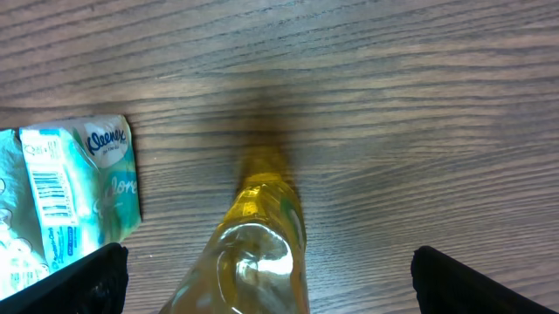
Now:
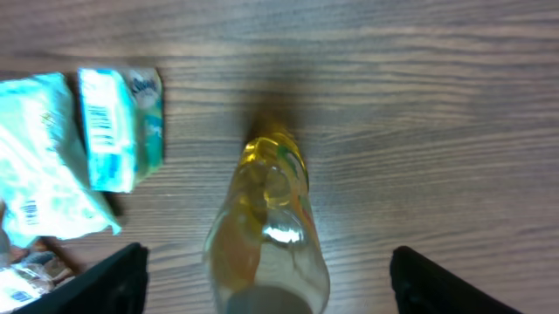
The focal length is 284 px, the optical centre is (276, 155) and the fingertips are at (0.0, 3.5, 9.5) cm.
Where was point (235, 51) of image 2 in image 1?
[214, 87]
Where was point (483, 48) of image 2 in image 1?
[504, 62]
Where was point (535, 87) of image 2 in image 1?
out of view
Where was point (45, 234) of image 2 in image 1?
out of view
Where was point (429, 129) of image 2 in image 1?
[448, 159]
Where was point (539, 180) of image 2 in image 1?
out of view
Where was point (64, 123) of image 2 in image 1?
[17, 188]
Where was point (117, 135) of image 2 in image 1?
[73, 204]
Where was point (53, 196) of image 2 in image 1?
[12, 272]
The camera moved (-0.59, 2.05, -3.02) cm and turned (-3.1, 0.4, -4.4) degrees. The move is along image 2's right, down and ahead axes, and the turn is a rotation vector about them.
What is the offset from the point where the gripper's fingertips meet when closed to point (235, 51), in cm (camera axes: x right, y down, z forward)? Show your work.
Match in image 1: (214, 87)
Lens distortion: small
With the camera's turn undone = (214, 87) rotated by (3.1, -0.4, 4.4) degrees = (217, 66)
Disparity in x = 217 - 235 = -18 px
Pixels from centre = 217 - 276 = -59 px
Depth = (focal length · move right - pixels from centre · move ahead) / disparity = (284 · (-0.59) - (-59) · (-3.02)) / (-18) = (-167.56 - 178.18) / (-18) = -345.74 / (-18) = 19.2 cm
Right of the camera = (x - centre x) · depth / focal length = (235 - 276) · 19.2 / 284 = -2.8 cm
Down from the camera = (y - centre y) · depth / focal length = (51 - 155) · 19.2 / 284 = -7.0 cm
Offset = (right, down, depth) - fingertips = (-2.8, -7.0, 19.2) - (0.0, 3.5, 9.5) = (-2.8, -10.5, 9.7) cm
Would closing now pinch that exact spot? no
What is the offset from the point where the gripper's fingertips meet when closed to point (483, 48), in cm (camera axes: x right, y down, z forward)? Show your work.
Match in image 1: (504, 62)
Lens distortion: small
With the camera's turn undone = (504, 62) rotated by (3.1, -0.4, 4.4) degrees = (512, 63)
Disparity in x = 512 - 483 = 29 px
Pixels from centre = 512 - 276 = 236 px
Depth = (focal length · move right - pixels from centre · move ahead) / disparity = (284 · (-0.59) - 236 · (-3.02)) / 29 = (-167.56 - (-712.72)) / 29 = 545.16 / 29 = 18.8 cm
Right of the camera ≈ 13.9 cm
Down from the camera ≈ -7.2 cm
Offset = (right, down, depth) - fingertips = (13.9, -7.2, 18.8) - (0.0, 3.5, 9.5) = (13.9, -10.7, 9.3) cm
Would closing now pinch that exact spot? no
